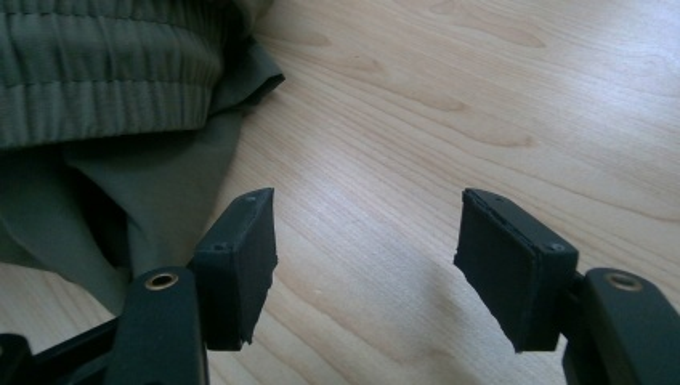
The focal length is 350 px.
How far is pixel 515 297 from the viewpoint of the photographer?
0.07 meters

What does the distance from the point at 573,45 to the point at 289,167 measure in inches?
6.09

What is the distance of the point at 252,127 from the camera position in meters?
0.18

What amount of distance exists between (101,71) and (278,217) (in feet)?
0.27

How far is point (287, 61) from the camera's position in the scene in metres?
0.19

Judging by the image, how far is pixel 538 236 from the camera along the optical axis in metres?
0.07

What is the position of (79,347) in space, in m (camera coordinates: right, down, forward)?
(-0.043, 0.026, 0.057)

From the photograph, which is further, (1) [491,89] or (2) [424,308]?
(1) [491,89]

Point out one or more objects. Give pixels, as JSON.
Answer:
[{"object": "ribbed elastic band", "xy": [97, 79]}]

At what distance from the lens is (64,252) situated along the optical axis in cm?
11.2

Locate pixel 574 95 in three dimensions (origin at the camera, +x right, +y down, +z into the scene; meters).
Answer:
(0.110, -0.046, 0.161)

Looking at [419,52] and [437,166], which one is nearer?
[437,166]

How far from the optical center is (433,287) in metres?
0.13

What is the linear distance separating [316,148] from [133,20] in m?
0.09

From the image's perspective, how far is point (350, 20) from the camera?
203 millimetres

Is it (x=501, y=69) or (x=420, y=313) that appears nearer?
(x=420, y=313)

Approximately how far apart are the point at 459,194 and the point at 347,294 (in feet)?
0.20

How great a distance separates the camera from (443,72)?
6.94 inches
